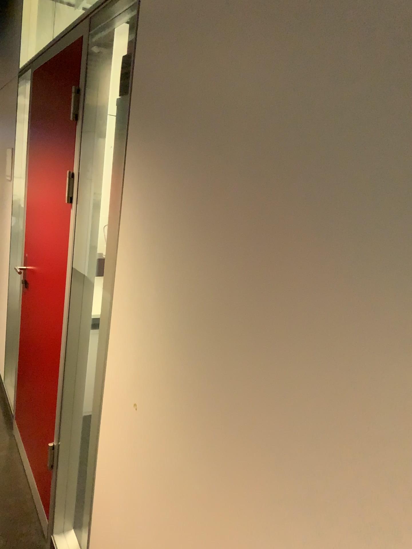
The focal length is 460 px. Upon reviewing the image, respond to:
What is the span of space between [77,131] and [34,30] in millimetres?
1585

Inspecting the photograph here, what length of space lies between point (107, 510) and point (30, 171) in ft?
5.28

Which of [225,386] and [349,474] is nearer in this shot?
[349,474]

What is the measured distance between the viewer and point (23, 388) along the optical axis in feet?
7.78

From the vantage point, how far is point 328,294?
616 millimetres

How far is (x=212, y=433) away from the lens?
86cm

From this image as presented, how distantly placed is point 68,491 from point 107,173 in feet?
4.37

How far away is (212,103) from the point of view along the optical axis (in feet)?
2.87

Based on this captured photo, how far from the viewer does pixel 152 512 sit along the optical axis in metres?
1.08

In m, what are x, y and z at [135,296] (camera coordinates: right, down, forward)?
(-0.18, 0.07, 1.19)

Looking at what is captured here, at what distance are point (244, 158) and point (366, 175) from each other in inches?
10.6

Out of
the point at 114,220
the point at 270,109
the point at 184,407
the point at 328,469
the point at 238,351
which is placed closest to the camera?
the point at 328,469

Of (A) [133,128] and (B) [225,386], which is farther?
(A) [133,128]

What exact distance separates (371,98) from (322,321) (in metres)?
0.29

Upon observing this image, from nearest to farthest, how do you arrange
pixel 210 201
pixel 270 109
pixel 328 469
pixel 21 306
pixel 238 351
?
pixel 328 469 → pixel 270 109 → pixel 238 351 → pixel 210 201 → pixel 21 306

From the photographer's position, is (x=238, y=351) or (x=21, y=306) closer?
(x=238, y=351)

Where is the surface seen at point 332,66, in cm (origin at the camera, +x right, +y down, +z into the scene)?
(17, -27, 62)

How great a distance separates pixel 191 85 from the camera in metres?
0.95

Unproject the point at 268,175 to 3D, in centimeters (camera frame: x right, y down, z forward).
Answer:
(10, -15, 73)

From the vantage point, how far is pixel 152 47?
3.77ft

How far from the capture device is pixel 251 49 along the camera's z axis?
30.4 inches

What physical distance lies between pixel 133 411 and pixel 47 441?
118cm

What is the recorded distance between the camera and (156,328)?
1077 millimetres
